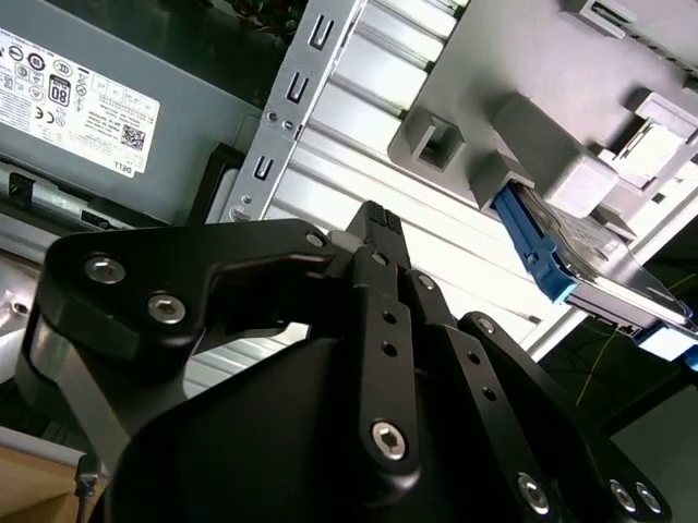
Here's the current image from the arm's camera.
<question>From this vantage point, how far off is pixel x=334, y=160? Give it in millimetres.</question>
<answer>364 millimetres</answer>
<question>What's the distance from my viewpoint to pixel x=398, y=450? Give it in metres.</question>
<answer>0.063 metres</answer>
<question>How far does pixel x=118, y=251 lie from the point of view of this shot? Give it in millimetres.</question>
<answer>78 millimetres</answer>
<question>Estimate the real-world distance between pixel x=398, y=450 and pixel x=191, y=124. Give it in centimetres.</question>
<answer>17.6 centimetres</answer>
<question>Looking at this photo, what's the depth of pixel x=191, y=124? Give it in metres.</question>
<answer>0.194 metres</answer>
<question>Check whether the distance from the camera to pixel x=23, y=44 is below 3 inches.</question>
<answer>no</answer>
